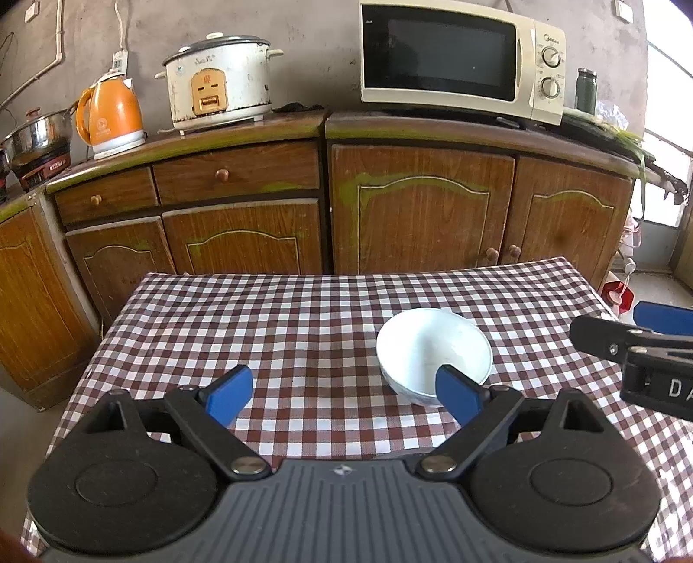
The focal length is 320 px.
Query: As seen in the photo, which lies farther from the camera: the spot at 297,341 or the spot at 230,297?
Result: the spot at 230,297
Query: Work out how far the spot at 103,411 is from the camera's viewpoint.
Result: 73mm
Query: distance camera the spot at 327,196
Result: 653mm
Query: I'd like the distance from the camera to the spot at 553,65.
Result: 453mm
